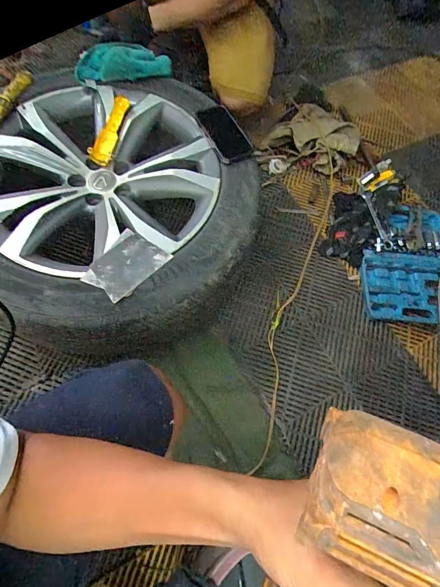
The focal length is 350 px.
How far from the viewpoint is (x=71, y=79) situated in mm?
860

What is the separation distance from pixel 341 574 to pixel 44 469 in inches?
9.96

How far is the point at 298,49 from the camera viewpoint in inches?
40.82

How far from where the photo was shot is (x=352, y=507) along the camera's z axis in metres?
0.154

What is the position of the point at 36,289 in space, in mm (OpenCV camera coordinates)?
(-336, -8, 648)

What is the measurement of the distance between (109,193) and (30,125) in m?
0.251

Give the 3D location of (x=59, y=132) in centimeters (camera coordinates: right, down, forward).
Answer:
(-37.6, -37.7, 82.8)

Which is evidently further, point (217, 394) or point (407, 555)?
point (217, 394)

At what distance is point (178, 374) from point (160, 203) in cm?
39.6

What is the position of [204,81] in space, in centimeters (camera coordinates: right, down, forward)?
(-4.6, -61.7, 102.9)

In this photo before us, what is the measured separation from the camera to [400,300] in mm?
981

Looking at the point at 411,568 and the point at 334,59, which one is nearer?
the point at 411,568

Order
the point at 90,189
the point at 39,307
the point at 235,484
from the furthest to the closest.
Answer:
1. the point at 90,189
2. the point at 39,307
3. the point at 235,484

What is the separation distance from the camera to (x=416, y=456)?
161mm

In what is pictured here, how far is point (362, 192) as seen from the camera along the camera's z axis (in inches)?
44.43

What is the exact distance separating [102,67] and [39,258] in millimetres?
516

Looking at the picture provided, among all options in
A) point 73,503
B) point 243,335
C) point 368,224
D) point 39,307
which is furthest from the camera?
point 368,224

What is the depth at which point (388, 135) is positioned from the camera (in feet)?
4.516

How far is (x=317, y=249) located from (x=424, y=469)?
930mm

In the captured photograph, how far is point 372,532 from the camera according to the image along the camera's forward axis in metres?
0.152

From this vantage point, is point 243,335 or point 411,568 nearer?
point 411,568

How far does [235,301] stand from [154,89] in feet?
1.872

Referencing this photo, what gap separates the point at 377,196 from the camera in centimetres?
110.3
